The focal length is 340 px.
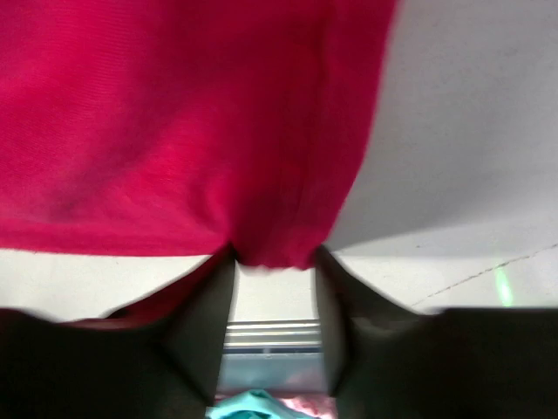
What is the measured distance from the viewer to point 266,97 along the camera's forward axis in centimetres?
8.2

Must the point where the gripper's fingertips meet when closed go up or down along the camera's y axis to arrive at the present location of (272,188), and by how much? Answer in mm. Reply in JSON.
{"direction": "up", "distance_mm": 25}

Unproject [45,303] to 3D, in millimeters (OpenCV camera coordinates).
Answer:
(-163, 65, 229)

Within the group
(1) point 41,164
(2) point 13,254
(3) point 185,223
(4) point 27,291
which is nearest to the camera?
(1) point 41,164

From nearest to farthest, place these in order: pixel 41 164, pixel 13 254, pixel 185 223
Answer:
pixel 41 164 → pixel 185 223 → pixel 13 254

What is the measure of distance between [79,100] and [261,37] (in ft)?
0.162

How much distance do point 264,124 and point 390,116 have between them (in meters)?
0.033

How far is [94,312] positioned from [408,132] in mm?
244

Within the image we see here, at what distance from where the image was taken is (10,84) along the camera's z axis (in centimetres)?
8.2

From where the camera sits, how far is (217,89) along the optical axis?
8.1 cm

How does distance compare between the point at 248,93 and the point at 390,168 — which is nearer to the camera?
the point at 248,93

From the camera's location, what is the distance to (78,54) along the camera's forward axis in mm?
75

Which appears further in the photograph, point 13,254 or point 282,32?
point 13,254

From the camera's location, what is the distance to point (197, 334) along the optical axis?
0.270 feet

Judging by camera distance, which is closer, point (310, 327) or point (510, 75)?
point (510, 75)

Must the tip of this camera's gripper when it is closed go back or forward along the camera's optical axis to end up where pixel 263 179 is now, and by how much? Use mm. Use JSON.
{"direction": "back", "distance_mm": 43}

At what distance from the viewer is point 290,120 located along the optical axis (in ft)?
0.288

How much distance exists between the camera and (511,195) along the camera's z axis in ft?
0.369

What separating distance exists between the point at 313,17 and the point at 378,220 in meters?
0.080

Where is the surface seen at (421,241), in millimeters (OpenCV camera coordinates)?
(55, 14, 139)

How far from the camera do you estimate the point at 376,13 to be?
66mm

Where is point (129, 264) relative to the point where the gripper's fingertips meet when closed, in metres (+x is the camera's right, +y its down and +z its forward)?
(-0.073, 0.010, 0.021)

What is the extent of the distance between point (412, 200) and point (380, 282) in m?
0.070

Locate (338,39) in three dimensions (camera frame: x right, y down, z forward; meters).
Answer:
(0.011, -0.034, 0.070)

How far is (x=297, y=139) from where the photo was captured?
93 millimetres

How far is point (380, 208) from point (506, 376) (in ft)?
0.309

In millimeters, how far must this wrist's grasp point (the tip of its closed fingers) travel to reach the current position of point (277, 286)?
43
